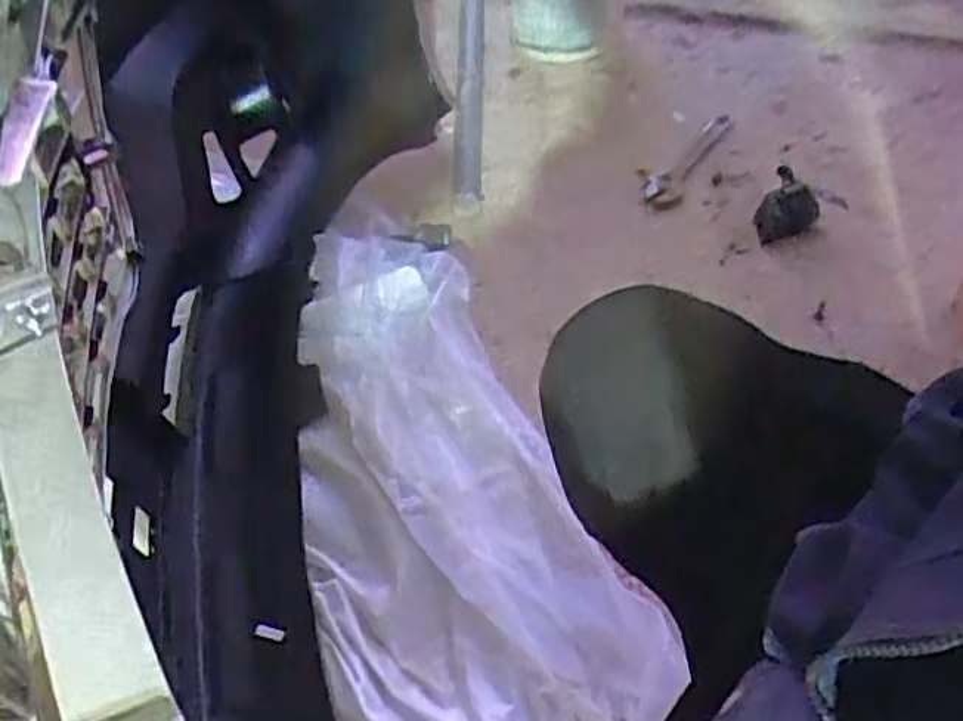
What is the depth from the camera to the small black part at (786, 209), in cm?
126.9
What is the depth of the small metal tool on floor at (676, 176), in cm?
141.0
